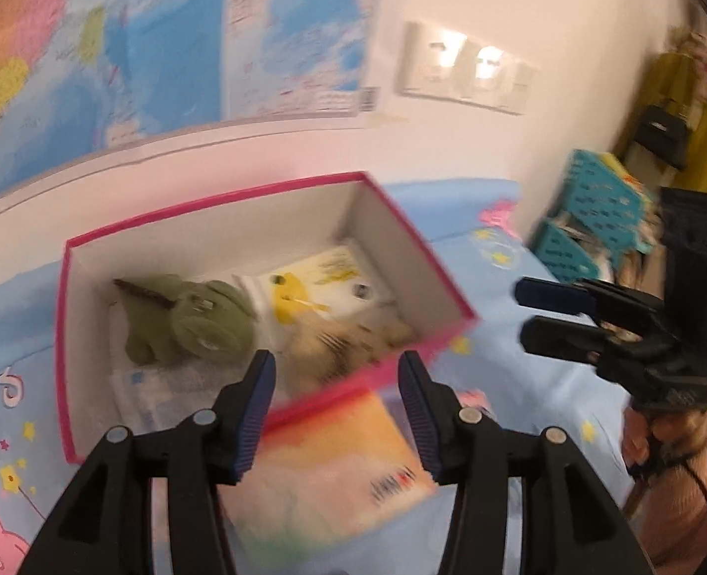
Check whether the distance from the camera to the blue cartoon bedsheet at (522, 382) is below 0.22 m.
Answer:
no
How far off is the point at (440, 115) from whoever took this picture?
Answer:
32 cm
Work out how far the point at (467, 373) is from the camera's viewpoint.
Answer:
28 cm
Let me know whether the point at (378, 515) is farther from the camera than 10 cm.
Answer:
yes
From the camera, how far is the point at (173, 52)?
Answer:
15 cm
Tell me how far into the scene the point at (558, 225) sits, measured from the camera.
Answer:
69 cm
